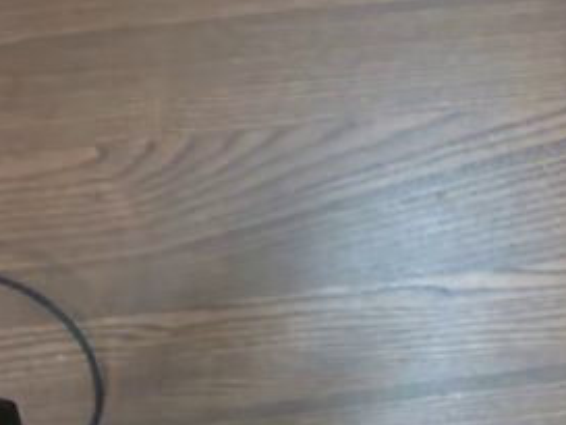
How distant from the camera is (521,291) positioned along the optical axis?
1.535 ft

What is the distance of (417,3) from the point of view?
0.505 metres

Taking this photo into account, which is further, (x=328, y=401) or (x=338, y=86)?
(x=338, y=86)

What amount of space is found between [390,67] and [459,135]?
72mm

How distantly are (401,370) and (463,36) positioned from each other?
0.252 metres

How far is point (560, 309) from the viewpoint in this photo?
46.5 centimetres

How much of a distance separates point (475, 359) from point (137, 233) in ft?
0.832

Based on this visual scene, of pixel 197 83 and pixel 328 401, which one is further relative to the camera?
pixel 197 83

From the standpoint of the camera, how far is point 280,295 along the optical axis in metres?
0.477

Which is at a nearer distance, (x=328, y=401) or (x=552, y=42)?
(x=328, y=401)

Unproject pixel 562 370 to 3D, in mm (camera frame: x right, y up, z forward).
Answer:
(198, -112, 458)

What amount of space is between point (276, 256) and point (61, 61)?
0.699 feet

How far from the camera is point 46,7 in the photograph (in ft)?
1.700

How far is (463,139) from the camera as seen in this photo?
48.7 cm

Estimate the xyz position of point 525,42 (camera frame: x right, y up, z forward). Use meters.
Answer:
(0.186, 0.130, 0.496)

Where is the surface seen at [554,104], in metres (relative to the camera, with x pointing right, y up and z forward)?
(0.205, 0.082, 0.487)

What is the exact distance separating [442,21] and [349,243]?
184mm

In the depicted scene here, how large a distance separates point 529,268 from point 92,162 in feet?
1.058

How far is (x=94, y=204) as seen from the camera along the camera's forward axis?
0.494m

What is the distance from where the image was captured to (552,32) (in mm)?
496

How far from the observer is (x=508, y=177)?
481 millimetres
